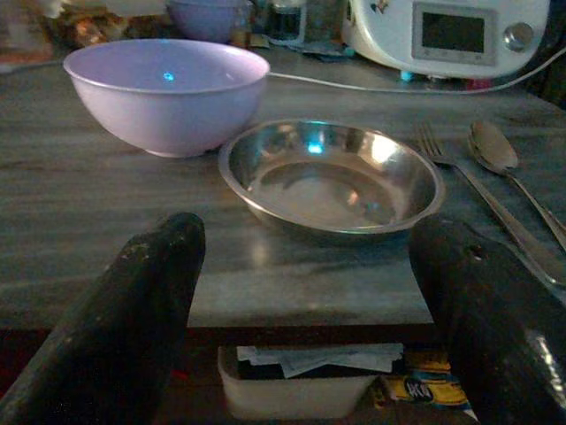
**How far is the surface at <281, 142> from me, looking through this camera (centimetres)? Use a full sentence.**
The surface at <281, 142> appears at a camera distance of 26.9cm.

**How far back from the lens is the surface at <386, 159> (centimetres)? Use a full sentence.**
Seen from the camera, the surface at <386, 159> lies at a depth of 26.1cm.

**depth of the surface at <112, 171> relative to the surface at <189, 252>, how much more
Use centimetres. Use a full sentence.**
The front-to-back separation from the surface at <189, 252> back to the surface at <112, 171> is 16.4cm.

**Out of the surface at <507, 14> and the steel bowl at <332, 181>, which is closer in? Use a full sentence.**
Of the surface at <507, 14> and the steel bowl at <332, 181>, the lower depth value goes to the steel bowl at <332, 181>.

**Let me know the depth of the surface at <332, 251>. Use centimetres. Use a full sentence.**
The distance between the lens and the surface at <332, 251> is 20.5cm.

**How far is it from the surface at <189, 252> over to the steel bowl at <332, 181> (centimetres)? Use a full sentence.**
Measured point to point, the surface at <189, 252> and the steel bowl at <332, 181> are 18.4cm apart.

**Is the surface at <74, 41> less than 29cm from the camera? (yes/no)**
no

